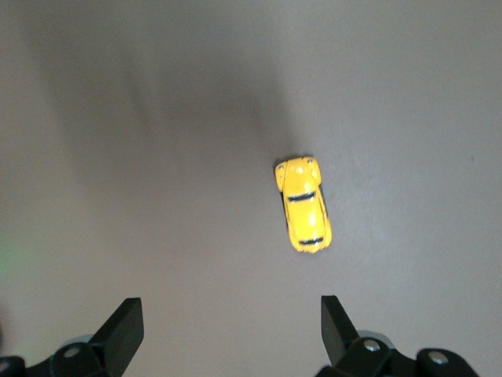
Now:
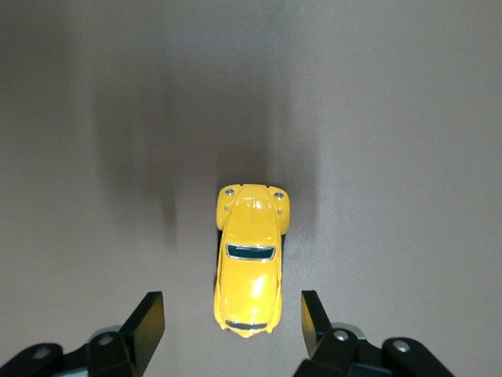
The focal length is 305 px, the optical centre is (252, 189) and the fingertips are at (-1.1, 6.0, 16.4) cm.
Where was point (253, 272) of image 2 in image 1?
[306, 208]
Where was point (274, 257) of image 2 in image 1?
[317, 195]
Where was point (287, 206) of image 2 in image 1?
[316, 166]
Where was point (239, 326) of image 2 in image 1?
[308, 243]
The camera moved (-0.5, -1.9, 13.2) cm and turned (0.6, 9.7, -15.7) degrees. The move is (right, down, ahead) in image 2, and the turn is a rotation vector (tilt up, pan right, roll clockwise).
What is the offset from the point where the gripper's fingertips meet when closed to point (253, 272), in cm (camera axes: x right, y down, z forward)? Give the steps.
Match in image 1: (306, 208)
Lens distortion: small
Without the rotation = (306, 208) rotated by (-0.6, -9.7, 15.7) degrees = (247, 218)
Shift in y = 218 − 272 = -54 px
Pixels from centre = 218 − 189 = 29 px
Depth = (focal length × move down − pixels from centre × move ahead) / shift = (305 × (-1.9) − 29 × 13.2) / (-54) = (-579.5 − 382.8) / (-54) = -962.3 / (-54) = 17.8 cm
Right of the camera = (x − centre x) × depth / focal length = (253 − 252) × 17.8 / 305 = 0.1 cm
Down from the camera = (y − centre y) × depth / focal length = (272 − 189) × 17.8 / 305 = 4.8 cm
Offset = (right, down, depth) − fingertips = (0.1, 4.8, 17.8) − (-1.1, 6.0, 16.4) = (1.2, -1.2, 1.4) cm
Would the fingertips close on that exact spot? no
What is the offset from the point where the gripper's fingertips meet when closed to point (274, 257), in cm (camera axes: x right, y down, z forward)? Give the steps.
Match in image 1: (317, 195)
Lens distortion: small
Without the rotation = (317, 195) rotated by (-0.6, -9.7, 15.7) degrees = (261, 208)
Shift in y = 208 − 257 = -49 px
Pixels from centre = 208 − 189 = 19 px
Depth = (focal length × move down − pixels from centre × move ahead) / shift = (305 × (-1.9) − 19 × 13.2) / (-49) = (-579.5 − 250.8) / (-49) = -830.3 / (-49) = 16.9 cm
Right of the camera = (x − centre x) × depth / focal length = (274 − 252) × 16.9 / 305 = 1.2 cm
Down from the camera = (y − centre y) × depth / focal length = (257 − 189) × 16.9 / 305 = 3.8 cm
Offset = (right, down, depth) − fingertips = (1.2, 3.8, 16.9) − (-1.1, 6.0, 16.4) = (2.3, -2.2, 0.5) cm
Would the fingertips close on that exact spot? no
